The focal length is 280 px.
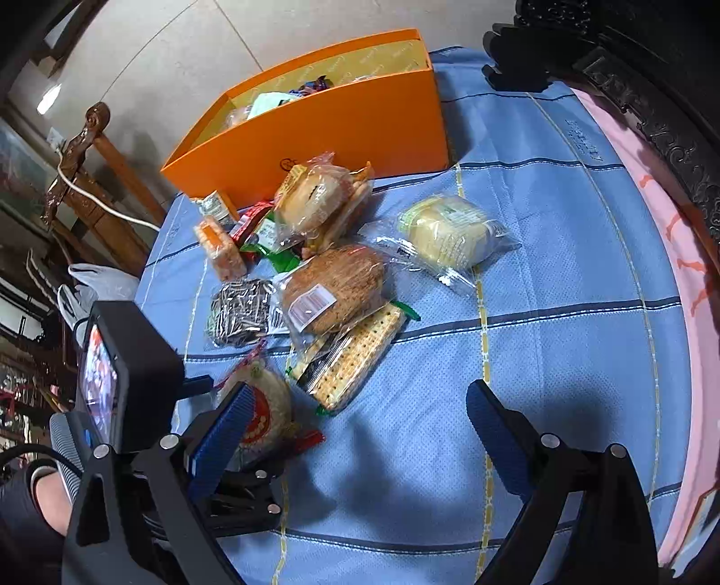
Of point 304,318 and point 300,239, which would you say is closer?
point 304,318

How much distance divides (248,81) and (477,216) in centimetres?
42.5

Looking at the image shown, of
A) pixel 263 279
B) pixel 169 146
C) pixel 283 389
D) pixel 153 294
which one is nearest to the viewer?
pixel 283 389

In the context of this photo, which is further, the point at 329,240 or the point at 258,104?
the point at 258,104

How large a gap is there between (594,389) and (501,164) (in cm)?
22.5

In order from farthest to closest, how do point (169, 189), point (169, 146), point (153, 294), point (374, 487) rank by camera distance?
1. point (169, 189)
2. point (169, 146)
3. point (153, 294)
4. point (374, 487)

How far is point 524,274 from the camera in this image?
18.9 centimetres

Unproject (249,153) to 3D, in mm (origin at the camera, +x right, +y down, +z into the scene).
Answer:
(-118, -159, 241)

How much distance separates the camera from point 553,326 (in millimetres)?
168

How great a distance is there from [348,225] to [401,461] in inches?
7.81

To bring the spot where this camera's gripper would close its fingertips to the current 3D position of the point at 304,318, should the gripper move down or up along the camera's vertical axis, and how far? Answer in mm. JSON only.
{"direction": "up", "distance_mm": 28}

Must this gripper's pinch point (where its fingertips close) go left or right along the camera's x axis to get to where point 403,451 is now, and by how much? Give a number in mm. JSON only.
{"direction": "right", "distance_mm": 28}

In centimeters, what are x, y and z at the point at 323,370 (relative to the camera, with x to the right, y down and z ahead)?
(-2.8, 4.6, 19.5)

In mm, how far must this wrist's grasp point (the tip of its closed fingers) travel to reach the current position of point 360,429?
78

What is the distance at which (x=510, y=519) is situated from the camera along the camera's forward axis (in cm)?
12.6

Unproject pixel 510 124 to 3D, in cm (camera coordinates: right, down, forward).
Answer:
(18.2, -22.2, 25.0)

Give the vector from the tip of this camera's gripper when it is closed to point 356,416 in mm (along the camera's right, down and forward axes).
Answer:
(-5, 44, 62)

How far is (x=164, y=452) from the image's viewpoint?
2.33 inches

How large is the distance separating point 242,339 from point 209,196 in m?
0.187

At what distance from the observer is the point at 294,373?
204mm

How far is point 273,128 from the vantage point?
0.213 meters

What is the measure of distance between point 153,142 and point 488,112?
717mm

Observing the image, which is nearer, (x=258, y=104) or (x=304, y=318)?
(x=304, y=318)

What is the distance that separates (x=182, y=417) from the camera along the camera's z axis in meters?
0.240

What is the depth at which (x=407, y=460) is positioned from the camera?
0.168 meters

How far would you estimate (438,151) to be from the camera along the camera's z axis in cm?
22.8
